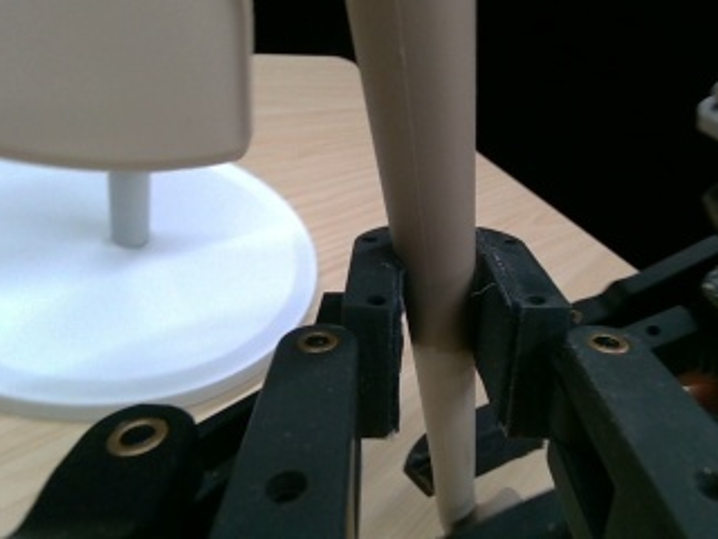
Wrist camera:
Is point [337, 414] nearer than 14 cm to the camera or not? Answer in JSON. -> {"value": true}
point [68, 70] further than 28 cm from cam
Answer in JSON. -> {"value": false}
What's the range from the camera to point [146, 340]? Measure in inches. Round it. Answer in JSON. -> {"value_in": 9}
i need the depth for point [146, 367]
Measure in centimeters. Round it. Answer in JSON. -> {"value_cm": 22}
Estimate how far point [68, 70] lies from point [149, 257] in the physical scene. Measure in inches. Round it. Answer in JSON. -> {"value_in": 5}
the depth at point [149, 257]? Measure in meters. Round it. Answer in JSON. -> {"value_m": 0.27}
